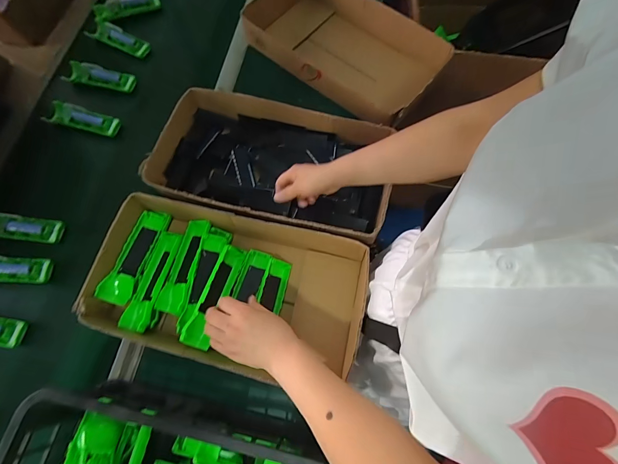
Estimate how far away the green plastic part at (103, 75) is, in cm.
75.2
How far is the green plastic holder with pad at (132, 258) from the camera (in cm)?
55.2
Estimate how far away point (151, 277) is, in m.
0.52
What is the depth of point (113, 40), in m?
0.79
